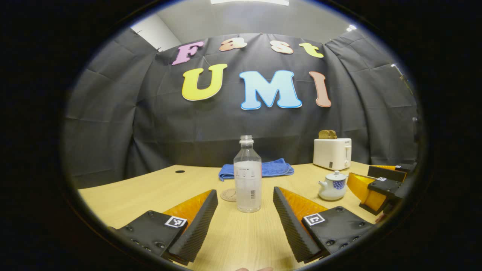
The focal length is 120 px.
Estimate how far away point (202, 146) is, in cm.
71.6
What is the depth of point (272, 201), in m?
0.290
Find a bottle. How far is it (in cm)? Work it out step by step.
Pixel: (246, 159)
Endpoints: (234, 174), (261, 173)
Size in the image = sqrt((261 - 234)^2 + (174 - 173)^2) = 27 px
Real size ≈ 5.9 cm
Depth = focal length * real size / size in the image = 120 * 5.9 / 27 = 26.2 cm
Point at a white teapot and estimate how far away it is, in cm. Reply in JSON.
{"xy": [332, 192], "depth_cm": 21.5}
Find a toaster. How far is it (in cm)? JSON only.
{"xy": [332, 149], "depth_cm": 45.8}
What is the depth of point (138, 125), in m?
0.671
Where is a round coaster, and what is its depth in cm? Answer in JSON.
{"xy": [228, 195], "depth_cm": 34.9}
